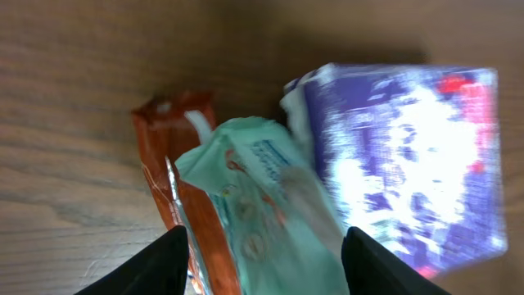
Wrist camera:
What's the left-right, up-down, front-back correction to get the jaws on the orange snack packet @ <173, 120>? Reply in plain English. 0.044 meters to the left, 0.026 meters up and 0.054 meters forward in the hand's frame.
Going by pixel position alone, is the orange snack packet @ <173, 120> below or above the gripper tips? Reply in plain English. In the 2D image, the orange snack packet @ <173, 120> is above the gripper tips.
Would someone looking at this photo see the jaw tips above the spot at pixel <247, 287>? Yes.
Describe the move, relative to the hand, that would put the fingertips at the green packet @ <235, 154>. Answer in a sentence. It needs 0.013 meters to the left, 0.015 meters up and 0.040 meters forward.
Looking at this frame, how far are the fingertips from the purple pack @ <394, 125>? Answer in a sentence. The purple pack @ <394, 125> is 0.088 meters away.
